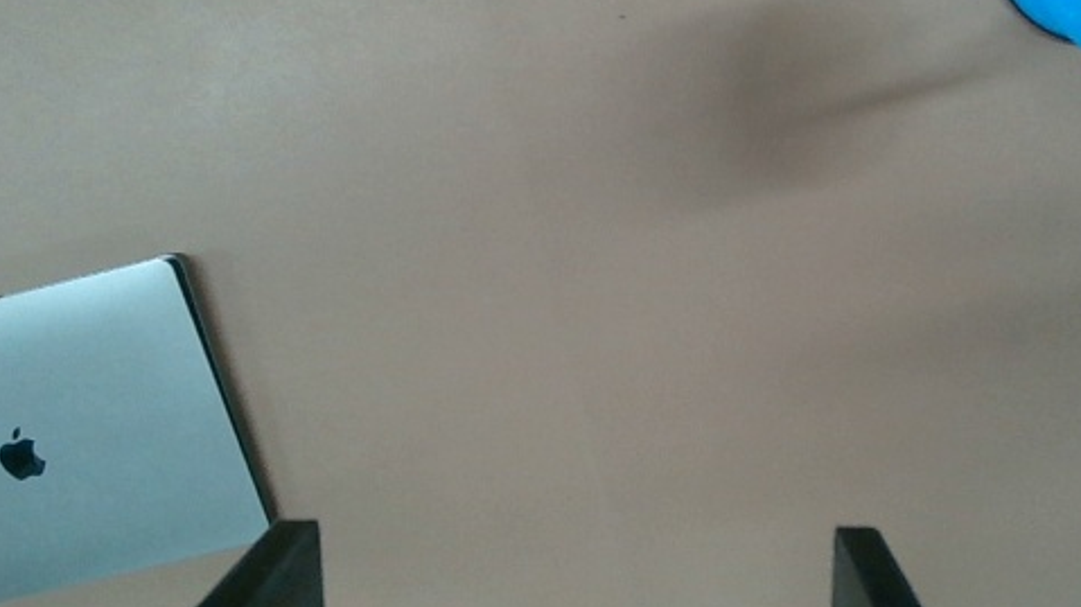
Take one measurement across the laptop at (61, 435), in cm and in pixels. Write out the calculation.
True span ≈ 21.2 cm
Edge pixels: (26, 291), (96, 578)
Span in pixels = √((96 - 26)² + (578 - 291)²) = 295 px
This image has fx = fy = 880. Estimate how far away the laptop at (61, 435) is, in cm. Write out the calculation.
Depth = focal length × true span / span in pixels = 880 × 21.2 / 295 = 63.2 cm
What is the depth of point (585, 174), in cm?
58.2
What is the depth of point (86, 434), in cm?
60.0
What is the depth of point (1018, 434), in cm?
60.8
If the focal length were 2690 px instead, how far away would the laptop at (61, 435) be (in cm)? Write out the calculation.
Depth = focal length × true span / span in pixels = 2690 × 21.2 / 295 = 193.3 cm
